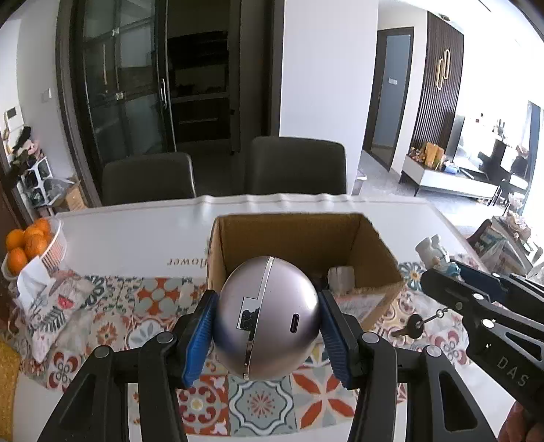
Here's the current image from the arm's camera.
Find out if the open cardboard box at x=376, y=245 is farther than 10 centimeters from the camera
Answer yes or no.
yes
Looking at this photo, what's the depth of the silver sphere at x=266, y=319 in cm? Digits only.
9
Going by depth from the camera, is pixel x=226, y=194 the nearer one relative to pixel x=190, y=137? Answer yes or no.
yes
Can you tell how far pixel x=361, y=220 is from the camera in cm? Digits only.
35
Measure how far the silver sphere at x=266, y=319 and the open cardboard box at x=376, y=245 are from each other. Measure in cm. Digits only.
27
